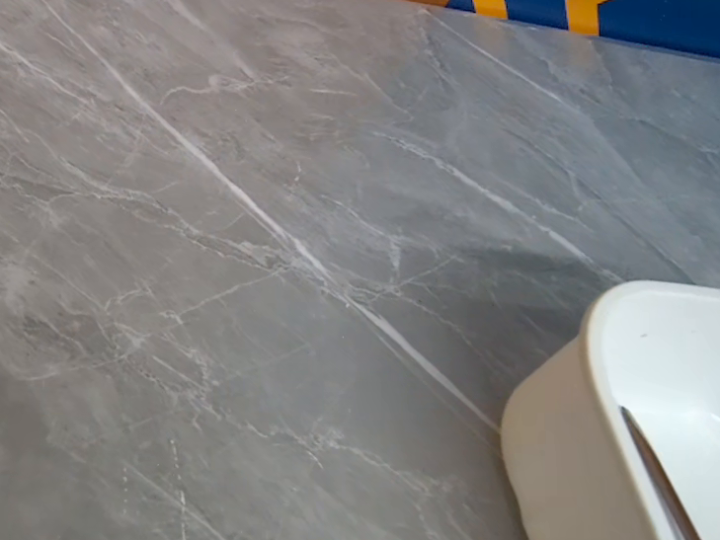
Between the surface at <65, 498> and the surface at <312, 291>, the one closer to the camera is the surface at <65, 498>.
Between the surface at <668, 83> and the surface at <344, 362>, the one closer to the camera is the surface at <344, 362>.
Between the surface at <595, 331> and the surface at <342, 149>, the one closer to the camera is the surface at <595, 331>.
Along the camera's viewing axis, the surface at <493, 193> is 407 mm out.
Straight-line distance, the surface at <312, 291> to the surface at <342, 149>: 93 mm.
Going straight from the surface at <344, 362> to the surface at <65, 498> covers 129 mm.
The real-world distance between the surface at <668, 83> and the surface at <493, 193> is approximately 227 mm.
